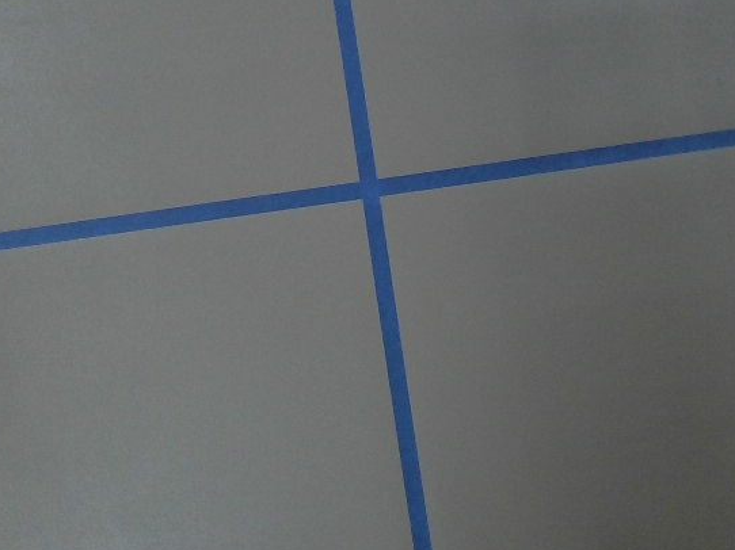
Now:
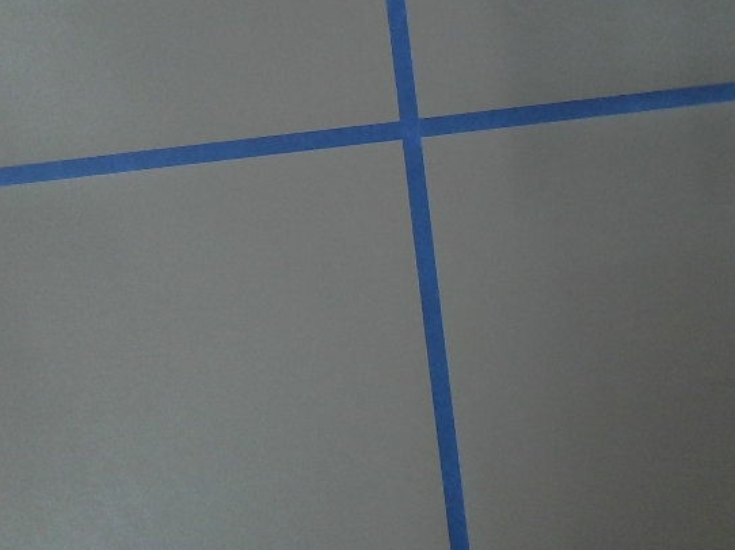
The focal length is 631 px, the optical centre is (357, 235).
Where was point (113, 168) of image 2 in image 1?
[93, 232]
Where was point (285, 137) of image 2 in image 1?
[253, 199]
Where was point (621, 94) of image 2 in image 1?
[565, 151]
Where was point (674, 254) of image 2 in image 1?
[620, 299]
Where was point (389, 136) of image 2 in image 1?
[350, 196]
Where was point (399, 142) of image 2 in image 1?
[359, 201]
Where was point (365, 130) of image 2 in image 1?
[327, 191]
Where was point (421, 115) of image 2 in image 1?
[379, 177]
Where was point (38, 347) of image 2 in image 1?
[25, 402]
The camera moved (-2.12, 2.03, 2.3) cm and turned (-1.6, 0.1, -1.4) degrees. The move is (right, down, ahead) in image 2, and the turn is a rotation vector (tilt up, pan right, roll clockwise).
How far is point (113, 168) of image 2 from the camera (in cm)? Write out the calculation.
Match in image 1: (93, 232)
Lens distortion: small
With the camera's turn undone = (93, 232) rotated by (1.6, -0.1, 1.4) degrees = (92, 208)
Parallax in y = 208 - 168 = 40 px
Pixels from centre = 208 - 235 = -27 px
Depth = (focal length × move down - pixels from centre × move ahead) / parallax = (631 × 2.03 - (-27) × 2.3) / 40 = (1280.93 - (-62.1)) / 40 = 1343.03 / 40 = 33.6 cm
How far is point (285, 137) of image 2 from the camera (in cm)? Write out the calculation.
Match in image 1: (253, 199)
Lens distortion: small
With the camera's turn undone = (253, 199) rotated by (1.6, -0.1, 1.4) degrees = (253, 179)
Parallax in y = 179 - 137 = 42 px
Pixels from centre = 179 - 235 = -56 px
Depth = (focal length × move down - pixels from centre × move ahead) / parallax = (631 × 2.03 - (-56) × 2.3) / 42 = (1280.93 - (-128.8)) / 42 = 1409.73 / 42 = 33.6 cm
